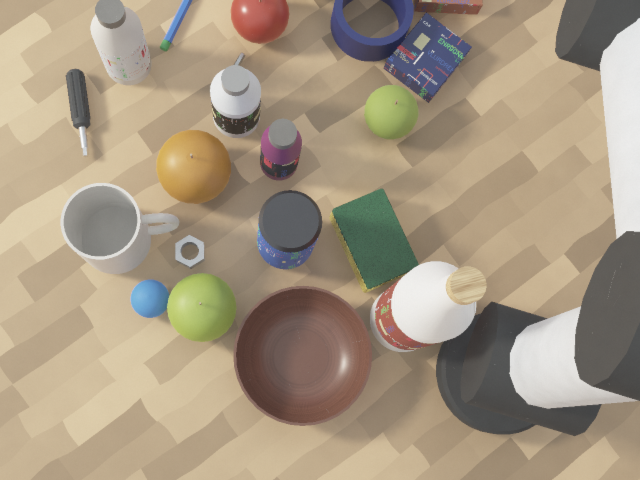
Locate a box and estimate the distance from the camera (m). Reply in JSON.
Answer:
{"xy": [427, 57], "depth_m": 1.021}

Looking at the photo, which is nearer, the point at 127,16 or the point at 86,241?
the point at 127,16

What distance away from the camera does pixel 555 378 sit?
696mm

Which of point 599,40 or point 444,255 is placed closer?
point 599,40

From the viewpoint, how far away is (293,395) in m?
0.952

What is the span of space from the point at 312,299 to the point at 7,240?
35.3 centimetres

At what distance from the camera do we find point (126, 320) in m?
0.958

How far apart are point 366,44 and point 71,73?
34.5cm

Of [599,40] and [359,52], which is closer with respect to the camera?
[599,40]

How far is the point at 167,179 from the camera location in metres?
0.929

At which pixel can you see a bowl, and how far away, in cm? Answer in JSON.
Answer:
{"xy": [302, 355], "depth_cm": 96.4}

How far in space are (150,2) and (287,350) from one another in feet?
1.487

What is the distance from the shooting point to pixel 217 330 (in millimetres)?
911

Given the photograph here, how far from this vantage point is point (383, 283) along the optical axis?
961 millimetres

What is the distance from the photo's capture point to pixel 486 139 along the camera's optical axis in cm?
103.5

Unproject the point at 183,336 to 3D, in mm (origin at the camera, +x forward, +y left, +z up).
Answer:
(921, 148, -105)

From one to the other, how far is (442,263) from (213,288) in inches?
10.05

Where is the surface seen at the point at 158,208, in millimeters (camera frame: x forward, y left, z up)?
(985, 188, 37)

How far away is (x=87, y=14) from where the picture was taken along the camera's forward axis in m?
1.022
